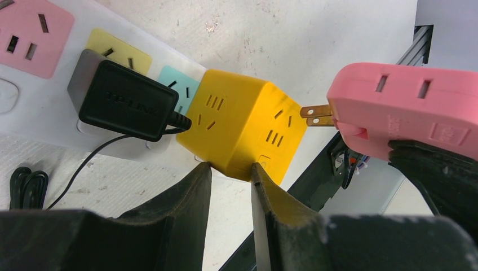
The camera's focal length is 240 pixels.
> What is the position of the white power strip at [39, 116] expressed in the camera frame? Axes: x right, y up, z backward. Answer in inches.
(-3.9, 0.4, -4.7)
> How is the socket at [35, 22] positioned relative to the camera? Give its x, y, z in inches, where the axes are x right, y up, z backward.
(-3.6, 2.1, -4.3)
